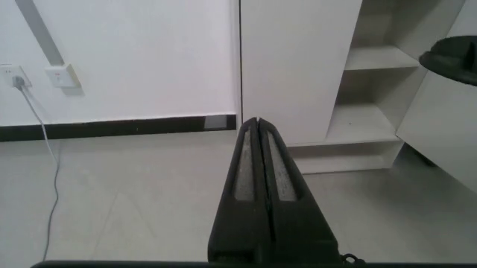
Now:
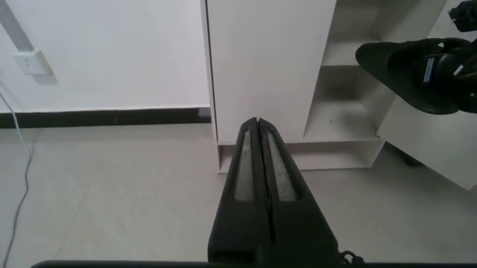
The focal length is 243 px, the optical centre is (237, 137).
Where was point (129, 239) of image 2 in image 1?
[160, 243]
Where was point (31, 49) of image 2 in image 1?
[62, 63]
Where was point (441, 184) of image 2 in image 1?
[461, 183]
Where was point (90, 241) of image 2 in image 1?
[122, 246]
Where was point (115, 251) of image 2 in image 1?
[147, 254]
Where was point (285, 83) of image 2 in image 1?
[309, 87]
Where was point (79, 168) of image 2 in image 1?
[105, 176]
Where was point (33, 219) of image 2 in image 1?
[65, 226]
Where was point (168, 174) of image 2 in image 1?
[193, 180]
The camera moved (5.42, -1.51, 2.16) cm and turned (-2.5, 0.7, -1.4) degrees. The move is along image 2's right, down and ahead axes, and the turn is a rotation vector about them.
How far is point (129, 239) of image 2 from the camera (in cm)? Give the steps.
In image 1: (160, 243)
Lens distortion: small
Corrected for the turn = (160, 243) rotated by (2.5, -0.7, 1.4) degrees = (156, 229)
Shift in x = 156 − 129 = 27 px
Pixels from centre = 156 − 237 = -81 px
Depth = (focal length × move right − pixels from centre × move ahead) / shift = (243 × 5.42 − (-81) × 2.16) / 27 = (1317.06 − (-174.96)) / 27 = 1492.02 / 27 = 55.3 cm
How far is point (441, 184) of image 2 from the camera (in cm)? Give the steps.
In image 1: (461, 183)
Lens distortion: too large to triangulate
Estimated depth ≈ 68.3 cm
